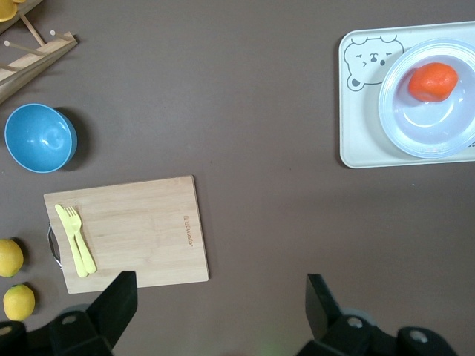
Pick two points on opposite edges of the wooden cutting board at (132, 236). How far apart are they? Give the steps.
Actual size ≈ 32.5 cm
Edges: (58, 245), (200, 228)
Size in the image = √((200 − 58)² + (245 − 228)²) = 143 px
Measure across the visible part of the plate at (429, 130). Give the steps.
Actual size ≈ 22.5 cm
Edges: (426, 41), (426, 157)
Size in the image = 157 − 41 = 116 px
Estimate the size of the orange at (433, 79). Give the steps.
Actual size ≈ 7.0 cm
Edges: (433, 62), (433, 101)
Size in the image = 101 − 62 = 39 px
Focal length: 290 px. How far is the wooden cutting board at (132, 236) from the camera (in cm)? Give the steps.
Depth = focal length × actual size ÷ size in the image = 290 × 32.5 ÷ 143 = 65.9 cm
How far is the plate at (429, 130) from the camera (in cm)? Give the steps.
Depth = focal length × actual size ÷ size in the image = 290 × 22.5 ÷ 116 = 56.2 cm
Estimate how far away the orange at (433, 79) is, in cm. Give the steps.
Depth = focal length × actual size ÷ size in the image = 290 × 7.0 ÷ 39 = 52.1 cm
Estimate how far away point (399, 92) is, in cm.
57.1
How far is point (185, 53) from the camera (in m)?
0.572
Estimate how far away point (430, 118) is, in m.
0.576
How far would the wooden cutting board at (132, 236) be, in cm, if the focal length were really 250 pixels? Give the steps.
Depth = focal length × actual size ÷ size in the image = 250 × 32.5 ÷ 143 = 56.8 cm
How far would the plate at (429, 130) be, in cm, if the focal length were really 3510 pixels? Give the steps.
Depth = focal length × actual size ÷ size in the image = 3510 × 22.5 ÷ 116 = 680.8 cm
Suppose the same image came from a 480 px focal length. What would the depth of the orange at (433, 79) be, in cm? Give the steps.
Depth = focal length × actual size ÷ size in the image = 480 × 7.0 ÷ 39 = 86.2 cm
